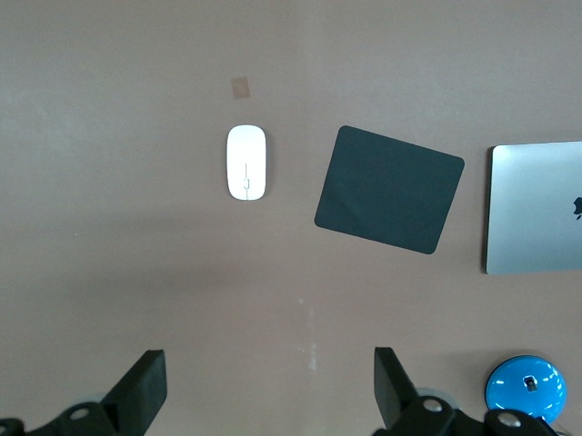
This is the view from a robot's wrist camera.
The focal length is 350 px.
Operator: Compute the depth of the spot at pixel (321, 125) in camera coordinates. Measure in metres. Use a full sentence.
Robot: The spot at pixel (321, 125) lies at roughly 0.541 m from the camera.
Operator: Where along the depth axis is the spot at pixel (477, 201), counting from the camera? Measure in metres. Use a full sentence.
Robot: The camera is separated from the spot at pixel (477, 201) by 0.569 m.
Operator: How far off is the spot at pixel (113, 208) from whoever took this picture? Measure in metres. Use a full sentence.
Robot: The spot at pixel (113, 208) appears at a camera distance of 0.555 m.
